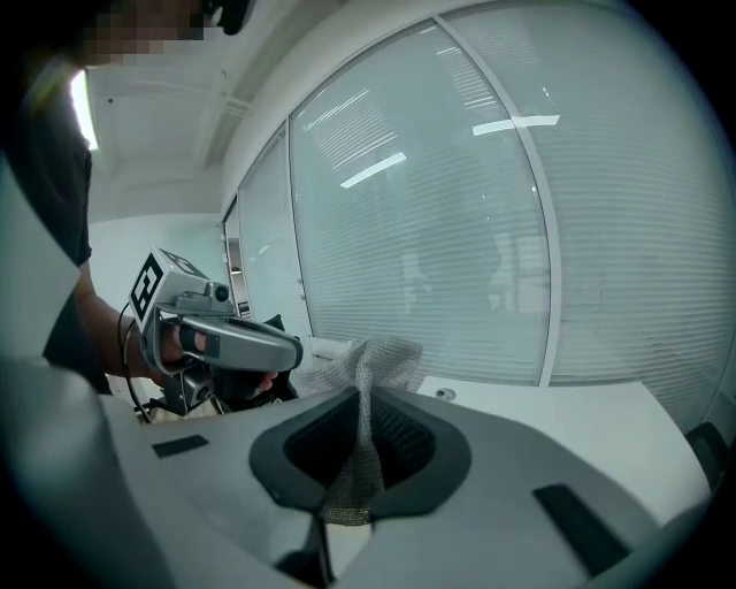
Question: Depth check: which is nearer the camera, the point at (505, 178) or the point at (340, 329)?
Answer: point at (505, 178)

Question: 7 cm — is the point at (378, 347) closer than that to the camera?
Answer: No.

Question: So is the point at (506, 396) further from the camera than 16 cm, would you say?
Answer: Yes.

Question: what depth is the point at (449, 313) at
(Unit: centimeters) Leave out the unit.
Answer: 53.5

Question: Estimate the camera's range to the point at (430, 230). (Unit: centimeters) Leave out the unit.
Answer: 51.5

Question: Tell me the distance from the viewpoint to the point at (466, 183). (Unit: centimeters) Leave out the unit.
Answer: 42.0

